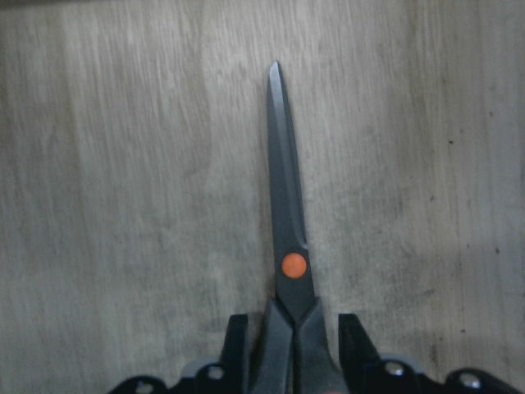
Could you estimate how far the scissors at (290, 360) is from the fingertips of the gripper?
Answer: 0.016 meters
